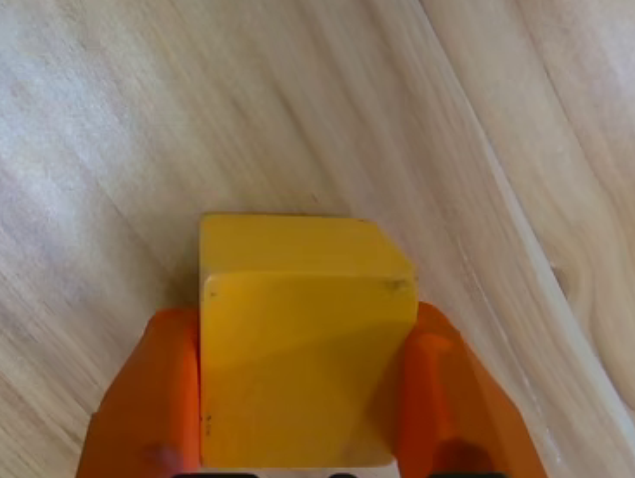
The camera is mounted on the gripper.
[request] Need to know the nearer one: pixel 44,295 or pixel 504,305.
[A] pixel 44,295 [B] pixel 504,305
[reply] [A]
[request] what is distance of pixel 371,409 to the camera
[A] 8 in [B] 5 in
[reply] [B]
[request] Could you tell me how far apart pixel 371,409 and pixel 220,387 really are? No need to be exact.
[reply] 1 in.
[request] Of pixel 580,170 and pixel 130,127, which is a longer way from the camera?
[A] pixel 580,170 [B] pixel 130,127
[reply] [A]
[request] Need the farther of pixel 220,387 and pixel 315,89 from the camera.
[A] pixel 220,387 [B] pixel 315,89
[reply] [B]
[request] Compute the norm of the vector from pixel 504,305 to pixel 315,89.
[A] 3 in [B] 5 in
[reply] [A]
